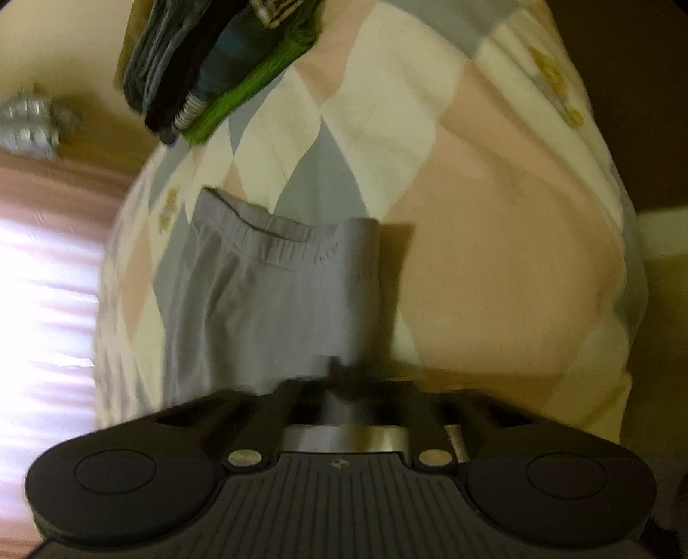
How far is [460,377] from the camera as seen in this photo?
0.14 meters

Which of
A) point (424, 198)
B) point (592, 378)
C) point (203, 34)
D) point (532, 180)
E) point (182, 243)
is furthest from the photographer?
point (182, 243)

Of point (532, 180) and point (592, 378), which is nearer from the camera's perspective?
point (592, 378)

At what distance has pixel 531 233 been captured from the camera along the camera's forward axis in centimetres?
12.7

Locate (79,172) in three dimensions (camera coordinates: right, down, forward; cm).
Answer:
(-153.9, -69.8, 130.1)

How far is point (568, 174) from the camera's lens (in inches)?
4.91

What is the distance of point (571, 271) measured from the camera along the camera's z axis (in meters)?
0.12

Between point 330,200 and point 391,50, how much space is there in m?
0.13

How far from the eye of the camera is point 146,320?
1.426ft

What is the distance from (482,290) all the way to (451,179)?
63mm

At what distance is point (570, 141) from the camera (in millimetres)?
128

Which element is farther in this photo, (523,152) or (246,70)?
(246,70)

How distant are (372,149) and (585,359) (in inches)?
6.97

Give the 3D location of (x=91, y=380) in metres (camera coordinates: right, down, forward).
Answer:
(-1.403, 0.497, 1.332)

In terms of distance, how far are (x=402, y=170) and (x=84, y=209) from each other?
2.01 meters

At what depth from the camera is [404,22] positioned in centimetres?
17.9

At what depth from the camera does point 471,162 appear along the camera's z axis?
5.89 inches
